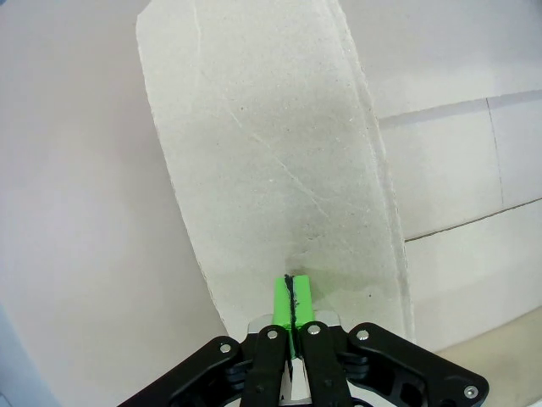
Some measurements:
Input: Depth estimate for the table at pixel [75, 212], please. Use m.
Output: 0.246 m
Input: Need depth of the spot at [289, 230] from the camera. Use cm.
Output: 15.7 cm
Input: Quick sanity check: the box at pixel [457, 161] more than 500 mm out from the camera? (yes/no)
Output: No
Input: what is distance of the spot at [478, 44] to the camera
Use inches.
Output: 7.1 in
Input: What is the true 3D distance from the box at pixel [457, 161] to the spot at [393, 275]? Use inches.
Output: 4.7 in
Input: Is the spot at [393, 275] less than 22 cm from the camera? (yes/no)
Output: Yes
